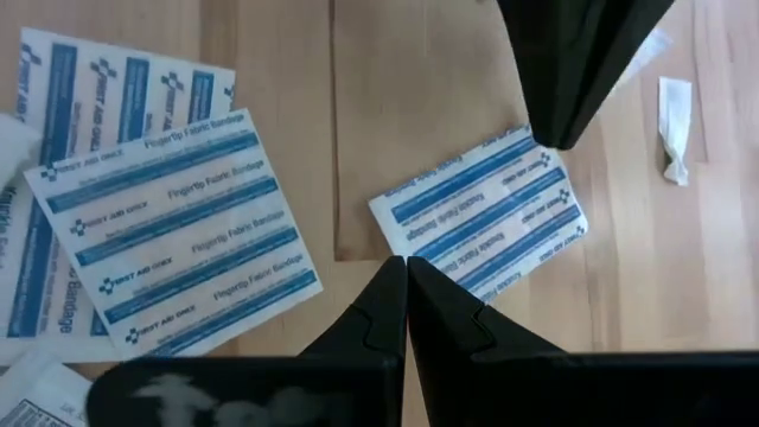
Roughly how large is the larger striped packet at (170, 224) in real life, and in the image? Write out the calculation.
Actual size ≈ 6.5 cm
Edges: (135, 142), (222, 343)
Size in the image = √((222 − 135)² + (343 − 142)²) = 219 px
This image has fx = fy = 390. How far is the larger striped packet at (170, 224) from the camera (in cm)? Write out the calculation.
Depth = focal length × actual size ÷ size in the image = 390 × 6.5 ÷ 219 = 11.6 cm
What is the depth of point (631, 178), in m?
0.20
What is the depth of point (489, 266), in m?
0.16
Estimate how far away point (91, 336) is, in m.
0.10
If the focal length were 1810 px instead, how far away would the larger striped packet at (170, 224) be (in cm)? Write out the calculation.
Depth = focal length × actual size ÷ size in the image = 1810 × 6.5 ÷ 219 = 53.7 cm
